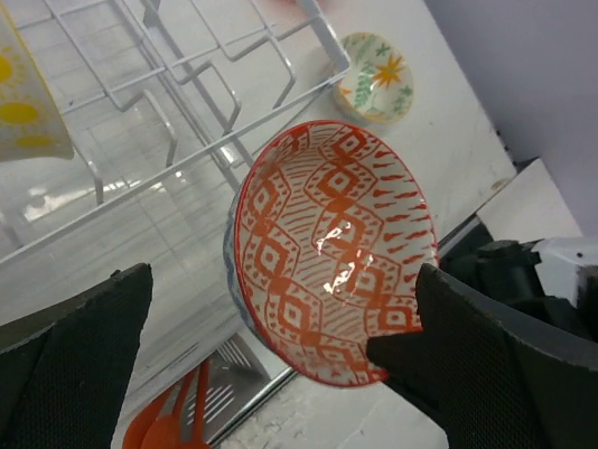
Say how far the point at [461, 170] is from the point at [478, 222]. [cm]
8.2
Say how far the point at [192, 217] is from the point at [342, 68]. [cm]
24.8
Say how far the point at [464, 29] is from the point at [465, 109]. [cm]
13.6
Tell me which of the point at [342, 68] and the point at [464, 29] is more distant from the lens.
point at [464, 29]
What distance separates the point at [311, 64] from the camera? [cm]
56.9
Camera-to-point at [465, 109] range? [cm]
68.3
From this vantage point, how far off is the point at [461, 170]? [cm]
65.2
